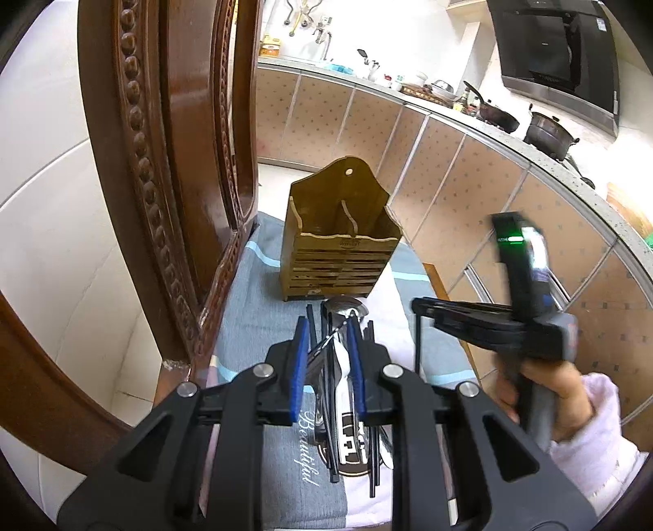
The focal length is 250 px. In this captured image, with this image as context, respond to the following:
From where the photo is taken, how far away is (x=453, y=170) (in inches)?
39.44

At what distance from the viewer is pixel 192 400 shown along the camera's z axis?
0.199 feet

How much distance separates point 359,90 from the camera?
142.4 cm

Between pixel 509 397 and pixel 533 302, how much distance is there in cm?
8.7

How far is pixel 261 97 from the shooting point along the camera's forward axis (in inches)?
55.28

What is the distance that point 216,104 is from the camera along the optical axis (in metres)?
0.18

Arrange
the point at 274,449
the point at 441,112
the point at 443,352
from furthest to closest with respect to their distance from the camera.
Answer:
the point at 441,112
the point at 443,352
the point at 274,449

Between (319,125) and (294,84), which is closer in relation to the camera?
(294,84)

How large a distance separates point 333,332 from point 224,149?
0.863 feet

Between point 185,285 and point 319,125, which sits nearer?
point 185,285

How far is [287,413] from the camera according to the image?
0.07 metres

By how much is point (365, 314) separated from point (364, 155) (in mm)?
1675

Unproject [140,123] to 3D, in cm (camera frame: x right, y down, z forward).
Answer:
(-9.5, -7.0, 8.7)

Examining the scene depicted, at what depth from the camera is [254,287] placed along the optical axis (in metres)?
0.36

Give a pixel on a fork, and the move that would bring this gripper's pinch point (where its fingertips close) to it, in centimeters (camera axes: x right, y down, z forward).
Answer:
[322,347], offset (-0.6, 8.1, 18.9)

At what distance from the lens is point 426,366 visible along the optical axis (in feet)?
1.06

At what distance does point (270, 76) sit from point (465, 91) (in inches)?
51.86

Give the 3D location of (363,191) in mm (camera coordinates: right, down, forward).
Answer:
(51, -94, 334)
